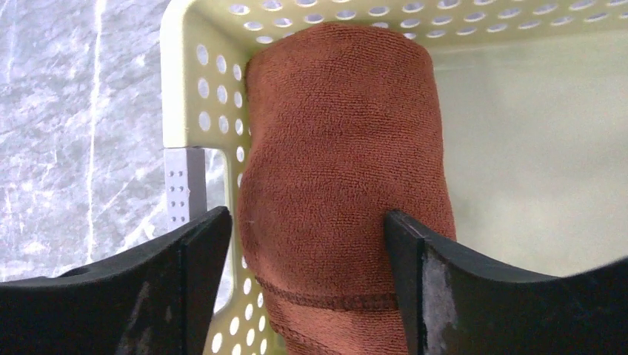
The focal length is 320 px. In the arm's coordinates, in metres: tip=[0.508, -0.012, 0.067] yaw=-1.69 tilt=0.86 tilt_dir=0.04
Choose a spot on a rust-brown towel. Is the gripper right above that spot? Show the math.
Rust-brown towel: at (344, 170)
Going straight down, the gripper lands at: (307, 216)
Gap right in the picture ≈ 0.019 m
Gap up in the picture ≈ 0.021 m
Picture right, in the arm's axes = (cos(yaw), sin(yaw)) = (cos(-1.69), sin(-1.69)) = (-0.119, -0.993)
Picture up, in the arm's axes = (-sin(yaw), cos(yaw)) = (0.993, -0.119)
Move = gap right * picture right + gap up * picture up = 0.019 * (-0.119, -0.993) + 0.021 * (0.993, -0.119) = (0.019, -0.021) m
Target = tip + move = (0.508, -0.012) + (0.019, -0.021) = (0.527, -0.033) m
Distance to move = sqrt(0.019^2 + (-0.021)^2) = 0.028 m
Lined up (within 0.02 m)? 0.028 >= 0.02, so no
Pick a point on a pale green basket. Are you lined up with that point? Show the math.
Pale green basket: at (177, 89)
Going straight down, the gripper lands at: (307, 216)
Gap right in the picture ≈ -0.047 m
Gap up in the picture ≈ 0.054 m
Picture right, in the arm's axes = (cos(yaw), sin(yaw)) = (cos(-1.69), sin(-1.69)) = (-0.119, -0.993)
Picture up, in the arm's axes = (-sin(yaw), cos(yaw)) = (0.993, -0.119)
Move = gap right * picture right + gap up * picture up = -0.047 * (-0.119, -0.993) + 0.054 * (0.993, -0.119) = (0.059, 0.040) m
Target = tip + move = (0.508, -0.012) + (0.059, 0.040) = (0.567, 0.028) m
Distance to move = sqrt(0.059^2 + 0.040^2) = 0.071 m
Lined up (within 0.02 m)? 0.071 >= 0.02, so no
